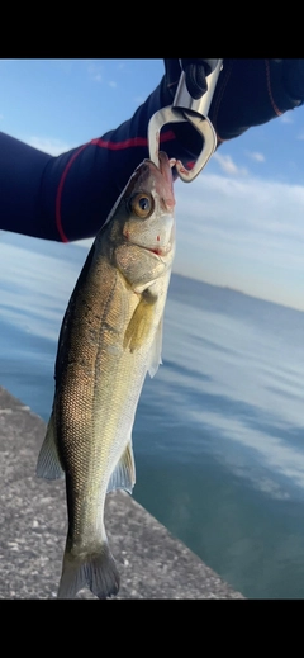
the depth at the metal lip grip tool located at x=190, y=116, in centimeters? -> Roughly 62.7 cm.
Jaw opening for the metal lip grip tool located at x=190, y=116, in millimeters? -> Roughly 48 mm.
